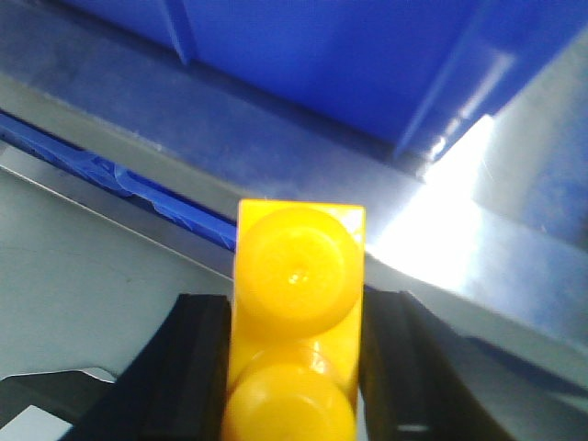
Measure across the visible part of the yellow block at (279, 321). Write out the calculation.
Real size ≈ 2.9 cm
Opposite edges: (231, 319), (360, 326)
Apparent size = √((360 - 231)² + (326 - 319)²) = 129 px
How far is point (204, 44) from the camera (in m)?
0.189
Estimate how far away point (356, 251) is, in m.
0.099
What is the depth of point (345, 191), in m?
0.187
